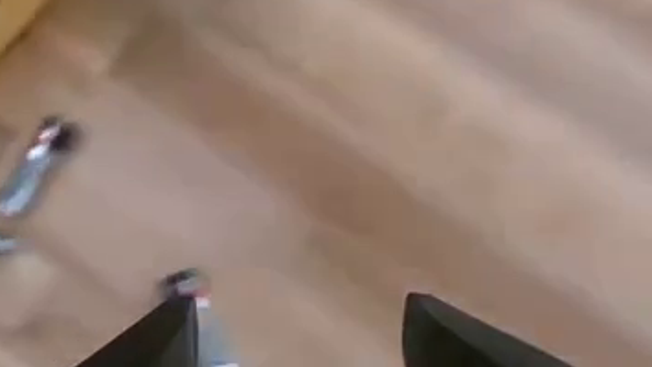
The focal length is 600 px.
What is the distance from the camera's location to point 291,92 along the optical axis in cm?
27.3

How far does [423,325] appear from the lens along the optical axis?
95 millimetres

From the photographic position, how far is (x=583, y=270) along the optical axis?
273 mm

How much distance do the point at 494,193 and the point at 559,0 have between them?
0.294 feet

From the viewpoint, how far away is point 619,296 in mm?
273

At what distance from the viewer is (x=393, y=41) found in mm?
277

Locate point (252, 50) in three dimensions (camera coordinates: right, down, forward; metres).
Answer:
(-0.034, -0.060, 0.273)

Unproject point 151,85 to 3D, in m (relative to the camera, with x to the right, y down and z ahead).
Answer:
(-0.081, -0.045, 0.270)

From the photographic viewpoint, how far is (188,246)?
265mm

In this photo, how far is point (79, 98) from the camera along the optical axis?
268 mm

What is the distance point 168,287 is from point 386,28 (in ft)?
0.502

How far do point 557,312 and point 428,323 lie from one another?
199 millimetres

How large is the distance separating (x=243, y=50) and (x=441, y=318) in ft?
0.674

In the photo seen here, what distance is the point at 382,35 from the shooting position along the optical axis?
0.277 meters

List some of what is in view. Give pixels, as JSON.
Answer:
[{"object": "loose battery", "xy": [201, 327]}]
